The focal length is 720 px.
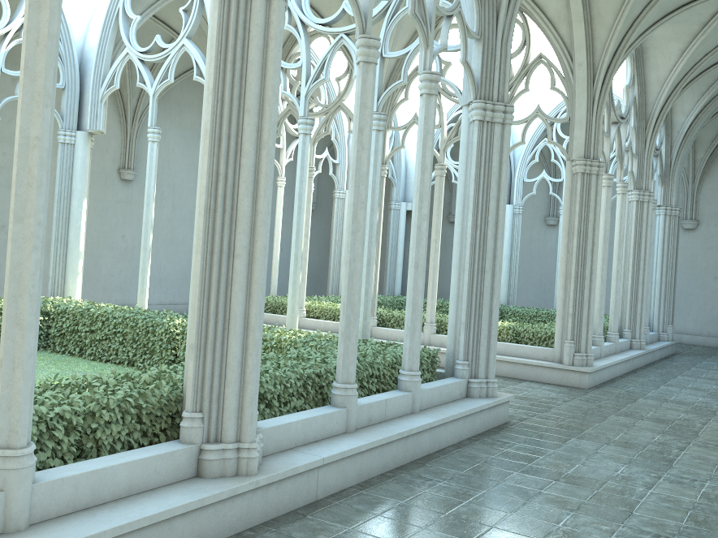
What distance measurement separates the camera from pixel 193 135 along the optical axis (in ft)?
72.0

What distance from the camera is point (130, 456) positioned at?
4694 millimetres

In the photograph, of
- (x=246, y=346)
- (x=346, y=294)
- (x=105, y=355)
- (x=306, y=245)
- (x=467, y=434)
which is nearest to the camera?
(x=246, y=346)

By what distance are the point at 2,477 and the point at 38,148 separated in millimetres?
1790

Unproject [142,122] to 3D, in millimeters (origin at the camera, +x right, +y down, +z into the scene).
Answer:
(-6032, -4076, 20014)

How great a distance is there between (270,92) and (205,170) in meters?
0.74

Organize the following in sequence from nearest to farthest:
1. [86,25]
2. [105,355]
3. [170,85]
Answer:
[105,355], [86,25], [170,85]

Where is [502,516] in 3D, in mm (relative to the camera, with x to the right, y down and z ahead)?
(1140, 1969, 5762)

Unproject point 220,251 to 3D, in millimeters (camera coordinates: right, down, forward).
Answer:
(-991, -123, 5154)

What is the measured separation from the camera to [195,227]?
5438 mm

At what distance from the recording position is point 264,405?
252 inches

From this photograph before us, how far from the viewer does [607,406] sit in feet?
36.1

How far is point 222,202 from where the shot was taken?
5.14 metres

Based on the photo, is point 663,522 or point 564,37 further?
point 564,37

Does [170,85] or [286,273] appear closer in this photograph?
[170,85]

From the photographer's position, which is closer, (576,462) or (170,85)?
(576,462)

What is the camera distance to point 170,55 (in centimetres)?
1231

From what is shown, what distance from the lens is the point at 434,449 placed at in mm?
7634

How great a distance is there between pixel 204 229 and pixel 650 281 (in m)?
15.8

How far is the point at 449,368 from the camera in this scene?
9308 mm

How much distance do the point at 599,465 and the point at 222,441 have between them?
427 cm

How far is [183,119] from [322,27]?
473 inches

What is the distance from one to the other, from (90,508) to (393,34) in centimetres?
1207
